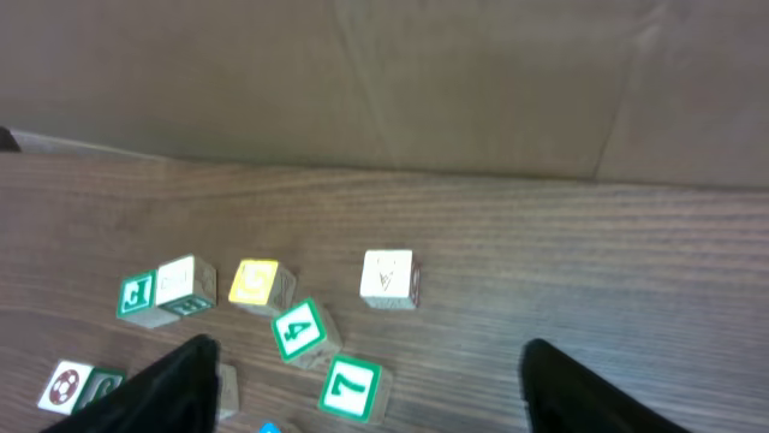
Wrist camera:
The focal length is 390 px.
Q1. Say which of the pale patterned cube @ column 185, row 298 and the plain pale cube @ column 391, row 266 is closer to the gripper's fingertips.
A1. That's the plain pale cube.

